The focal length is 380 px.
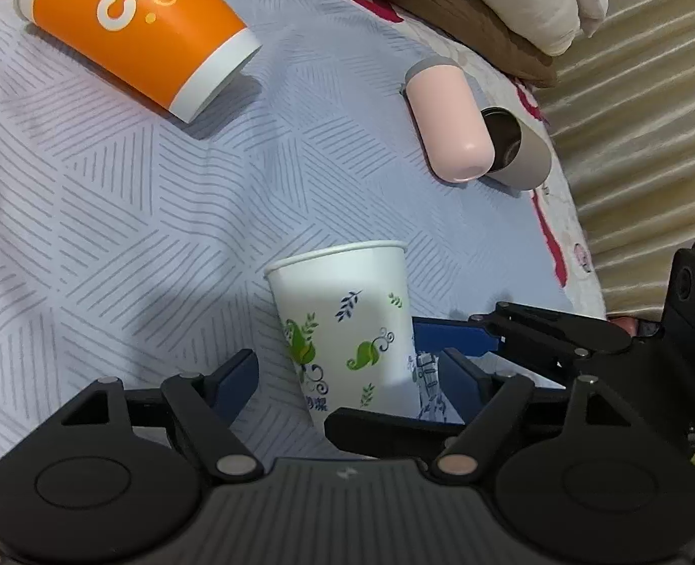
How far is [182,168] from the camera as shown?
175mm

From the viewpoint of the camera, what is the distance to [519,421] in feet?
0.256

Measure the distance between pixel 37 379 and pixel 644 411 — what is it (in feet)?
0.815

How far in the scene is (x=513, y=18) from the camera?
50.6 centimetres

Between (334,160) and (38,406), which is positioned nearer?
(38,406)

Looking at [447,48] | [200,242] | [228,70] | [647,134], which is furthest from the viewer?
[647,134]

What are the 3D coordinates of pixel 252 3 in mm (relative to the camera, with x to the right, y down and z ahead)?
(-78, -231, 241)

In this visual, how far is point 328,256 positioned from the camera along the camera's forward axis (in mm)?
141

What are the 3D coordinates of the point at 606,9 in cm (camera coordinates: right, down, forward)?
(55.9, -57.3, 48.9)

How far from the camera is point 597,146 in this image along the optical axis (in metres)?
0.931

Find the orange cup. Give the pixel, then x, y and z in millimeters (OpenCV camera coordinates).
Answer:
(138, 33), at (-94, -112, 122)

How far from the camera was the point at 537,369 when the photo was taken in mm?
173

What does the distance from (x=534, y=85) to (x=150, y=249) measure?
36.20 inches

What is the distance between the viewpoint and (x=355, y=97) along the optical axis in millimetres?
285

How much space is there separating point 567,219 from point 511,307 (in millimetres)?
639

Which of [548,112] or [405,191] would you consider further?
[548,112]

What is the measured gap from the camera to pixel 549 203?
2.129 ft

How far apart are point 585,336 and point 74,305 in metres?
0.248

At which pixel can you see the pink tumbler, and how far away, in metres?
(445,118), 0.300 metres
